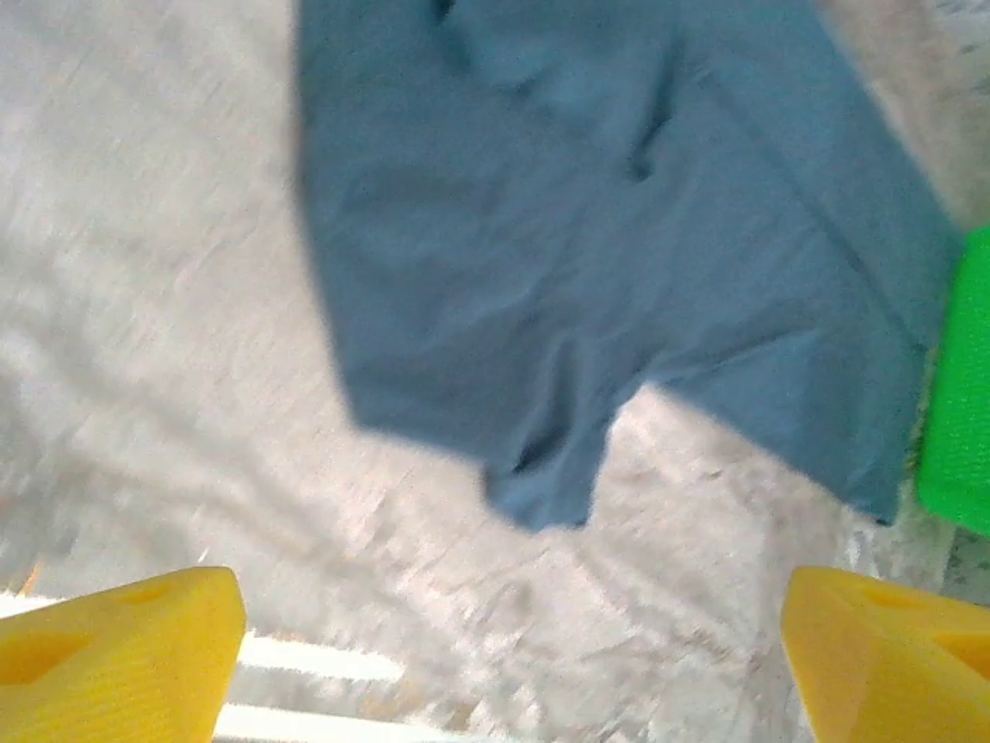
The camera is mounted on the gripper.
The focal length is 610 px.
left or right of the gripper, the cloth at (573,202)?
My answer: right.

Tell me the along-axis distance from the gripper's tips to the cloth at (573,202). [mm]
283mm from the fingertips.

